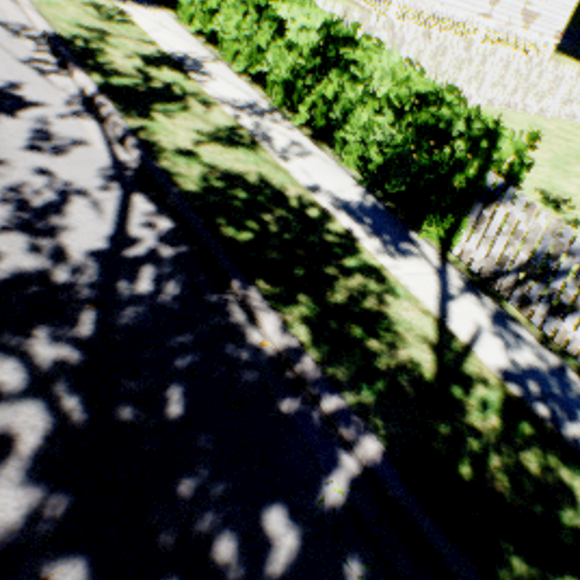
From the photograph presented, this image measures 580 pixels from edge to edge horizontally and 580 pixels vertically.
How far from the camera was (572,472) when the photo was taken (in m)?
5.87

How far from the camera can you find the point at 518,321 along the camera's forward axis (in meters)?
8.02

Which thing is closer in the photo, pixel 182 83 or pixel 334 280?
pixel 334 280

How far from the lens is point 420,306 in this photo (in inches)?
300

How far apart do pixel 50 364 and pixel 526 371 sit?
4621mm

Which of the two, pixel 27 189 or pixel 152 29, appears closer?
pixel 27 189

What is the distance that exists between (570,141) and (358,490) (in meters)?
15.9

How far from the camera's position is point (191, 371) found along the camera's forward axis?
576 centimetres

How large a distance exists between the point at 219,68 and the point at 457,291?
23.8 feet

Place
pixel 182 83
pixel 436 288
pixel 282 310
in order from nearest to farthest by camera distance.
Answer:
pixel 282 310 → pixel 436 288 → pixel 182 83

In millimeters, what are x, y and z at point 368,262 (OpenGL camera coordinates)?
(973, 323, -8149)

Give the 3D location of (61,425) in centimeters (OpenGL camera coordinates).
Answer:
(-153, -92, -495)

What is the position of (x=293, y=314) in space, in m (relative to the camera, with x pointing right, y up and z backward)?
(0.07, -0.24, -6.73)

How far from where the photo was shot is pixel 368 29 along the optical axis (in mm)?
15031

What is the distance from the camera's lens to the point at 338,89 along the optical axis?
1072 cm

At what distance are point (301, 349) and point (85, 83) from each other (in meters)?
6.14

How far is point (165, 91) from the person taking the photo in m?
11.1

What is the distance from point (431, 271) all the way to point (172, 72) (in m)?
6.20

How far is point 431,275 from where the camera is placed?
837 centimetres

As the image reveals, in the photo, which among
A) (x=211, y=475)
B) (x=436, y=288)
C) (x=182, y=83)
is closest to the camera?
(x=211, y=475)

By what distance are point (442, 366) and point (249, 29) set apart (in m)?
8.86

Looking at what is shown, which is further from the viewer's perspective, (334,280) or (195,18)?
(195,18)

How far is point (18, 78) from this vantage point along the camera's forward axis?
9.99 m
